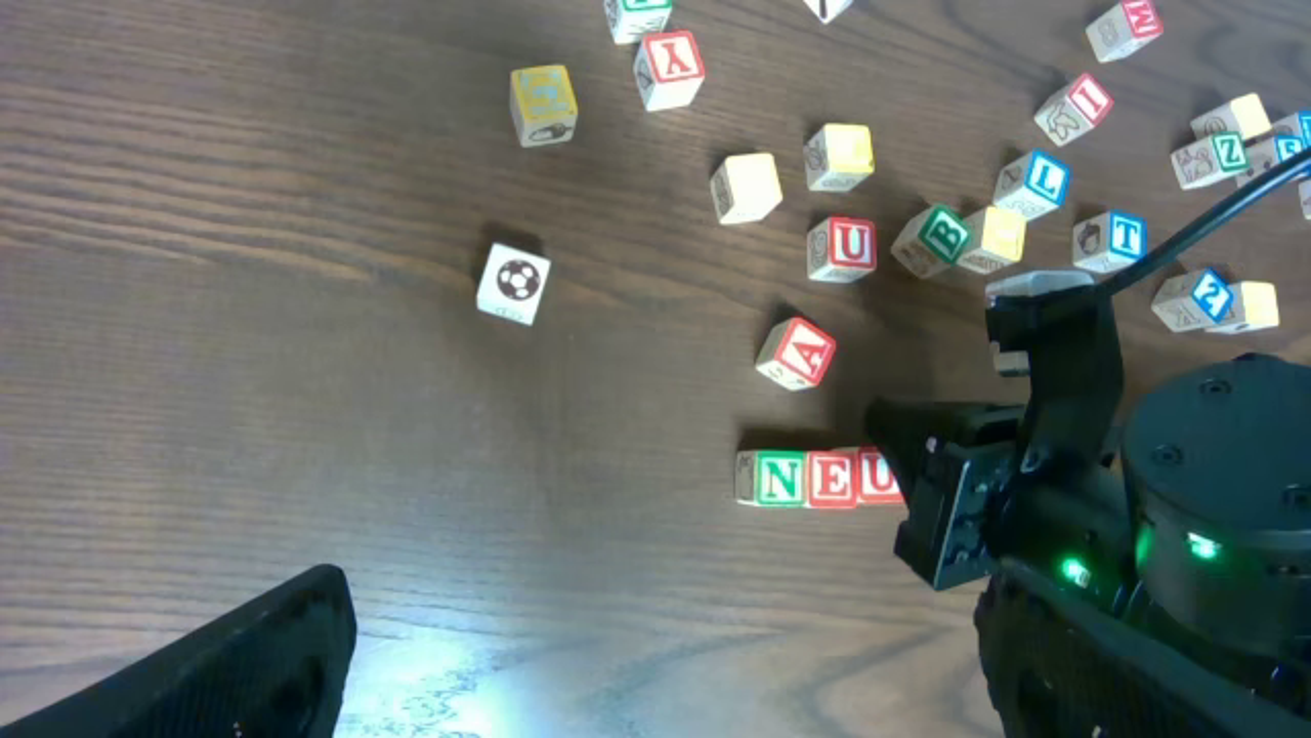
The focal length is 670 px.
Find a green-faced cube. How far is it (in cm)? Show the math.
Position in the image: (931, 244)
Opposite edges: (911, 221), (953, 263)
Size in the image = sqrt((953 - 911)^2 + (263 - 221)^2) = 59 px
True size: about 3.6 cm
Depth = focal length * true size / size in the image = 670 * 3.6 / 59 = 40.9 cm
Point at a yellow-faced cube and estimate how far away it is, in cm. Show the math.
Position in the image: (543, 103)
Opposite edges: (513, 110), (576, 100)
Size in the image = sqrt((576 - 513)^2 + (110 - 100)^2) = 64 px
True size: about 3.4 cm
Depth = focal length * true size / size in the image = 670 * 3.4 / 64 = 35.6 cm
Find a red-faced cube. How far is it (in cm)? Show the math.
Position in the image: (799, 349)
Opposite edges: (766, 339), (827, 369)
Size in the image = sqrt((827 - 766)^2 + (369 - 339)^2) = 68 px
True size: about 3.8 cm
Depth = focal length * true size / size in the image = 670 * 3.8 / 68 = 37.4 cm
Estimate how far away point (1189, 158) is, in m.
0.49
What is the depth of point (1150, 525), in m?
0.18
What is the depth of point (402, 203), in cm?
36.0
